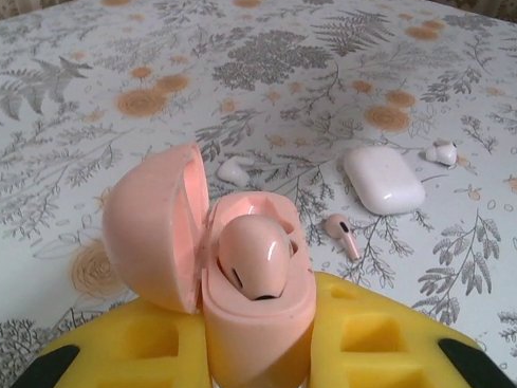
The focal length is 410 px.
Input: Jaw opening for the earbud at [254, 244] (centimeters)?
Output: 1.3 cm
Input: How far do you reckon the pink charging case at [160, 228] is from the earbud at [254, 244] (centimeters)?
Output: 1.6 cm
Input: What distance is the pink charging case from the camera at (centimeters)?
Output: 6.3 cm
